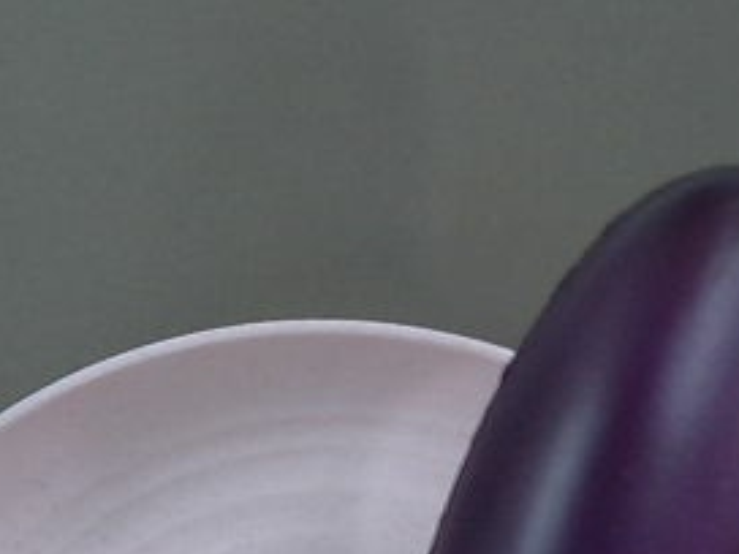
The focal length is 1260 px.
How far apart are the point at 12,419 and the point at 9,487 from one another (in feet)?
0.05

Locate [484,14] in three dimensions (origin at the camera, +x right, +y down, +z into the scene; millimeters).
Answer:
(25, -56, 278)

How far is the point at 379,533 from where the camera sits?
25.3 centimetres

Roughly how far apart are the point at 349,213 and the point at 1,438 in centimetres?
8.5

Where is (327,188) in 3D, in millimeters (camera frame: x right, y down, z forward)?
(-9, -19, 276)

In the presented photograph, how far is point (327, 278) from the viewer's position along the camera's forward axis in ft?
0.89

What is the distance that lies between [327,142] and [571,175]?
5.3 centimetres

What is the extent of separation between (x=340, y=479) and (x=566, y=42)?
0.10m

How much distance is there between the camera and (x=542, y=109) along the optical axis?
0.892ft

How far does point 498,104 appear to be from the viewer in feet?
0.90

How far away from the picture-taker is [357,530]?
0.25m

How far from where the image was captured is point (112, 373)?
244 millimetres

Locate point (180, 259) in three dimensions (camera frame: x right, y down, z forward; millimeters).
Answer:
(-41, -4, 278)

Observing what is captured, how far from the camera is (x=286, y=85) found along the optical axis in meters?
0.28

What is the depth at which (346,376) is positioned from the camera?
9.73 inches

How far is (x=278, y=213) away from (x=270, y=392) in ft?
0.15

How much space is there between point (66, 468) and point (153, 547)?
24 millimetres

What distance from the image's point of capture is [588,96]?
0.27 metres
